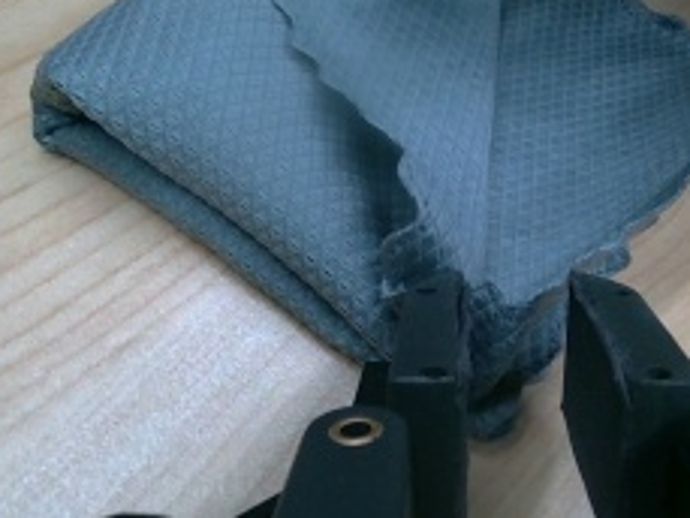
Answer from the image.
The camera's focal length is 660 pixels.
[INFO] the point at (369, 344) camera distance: 9.9 cm
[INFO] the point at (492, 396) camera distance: 9.7 cm
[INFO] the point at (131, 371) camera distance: 11.5 cm
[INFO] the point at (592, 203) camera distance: 12.2 cm
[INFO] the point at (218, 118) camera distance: 11.0 cm
